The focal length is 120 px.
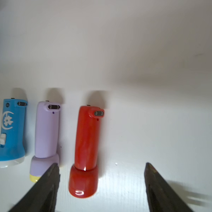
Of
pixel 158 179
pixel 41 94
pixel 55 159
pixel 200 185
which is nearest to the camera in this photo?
pixel 158 179

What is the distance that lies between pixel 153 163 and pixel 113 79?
135mm

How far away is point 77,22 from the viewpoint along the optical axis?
21.6 cm

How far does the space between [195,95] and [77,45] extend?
0.669 feet

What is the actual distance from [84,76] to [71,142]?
11.4cm

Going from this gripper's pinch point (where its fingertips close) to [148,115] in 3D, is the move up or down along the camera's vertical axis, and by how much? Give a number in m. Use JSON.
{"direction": "up", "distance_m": 0.035}

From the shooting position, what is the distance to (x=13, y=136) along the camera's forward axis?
216 millimetres

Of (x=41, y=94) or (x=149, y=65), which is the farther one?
(x=41, y=94)

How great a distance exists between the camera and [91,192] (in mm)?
177

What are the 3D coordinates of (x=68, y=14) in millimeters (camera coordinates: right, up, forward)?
(-71, 162, 220)

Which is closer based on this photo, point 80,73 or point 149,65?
point 149,65

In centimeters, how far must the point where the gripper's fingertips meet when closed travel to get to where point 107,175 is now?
11.9

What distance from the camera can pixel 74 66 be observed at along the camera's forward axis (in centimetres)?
21.6

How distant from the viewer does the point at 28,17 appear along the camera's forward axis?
9.60 inches

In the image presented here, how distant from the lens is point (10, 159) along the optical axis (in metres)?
0.209

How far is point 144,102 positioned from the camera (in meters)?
0.186

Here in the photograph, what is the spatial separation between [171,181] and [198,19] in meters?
0.218

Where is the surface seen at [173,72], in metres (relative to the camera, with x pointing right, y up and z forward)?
(0.098, 0.046, 0.177)

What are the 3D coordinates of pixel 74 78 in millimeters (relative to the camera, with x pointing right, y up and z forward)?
(-58, 48, 215)

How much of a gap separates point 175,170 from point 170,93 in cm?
10.4

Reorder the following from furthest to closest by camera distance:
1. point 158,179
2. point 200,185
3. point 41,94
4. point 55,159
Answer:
point 41,94 > point 55,159 > point 200,185 > point 158,179

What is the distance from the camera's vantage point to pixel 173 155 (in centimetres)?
17.6

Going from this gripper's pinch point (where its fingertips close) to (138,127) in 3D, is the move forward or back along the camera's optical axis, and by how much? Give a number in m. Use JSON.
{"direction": "forward", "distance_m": 0.092}

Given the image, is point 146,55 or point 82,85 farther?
point 82,85

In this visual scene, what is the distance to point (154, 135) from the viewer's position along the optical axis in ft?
0.598

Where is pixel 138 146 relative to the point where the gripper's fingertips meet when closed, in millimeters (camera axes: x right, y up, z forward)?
(54, -9, 91)

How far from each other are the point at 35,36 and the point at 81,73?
0.430 ft
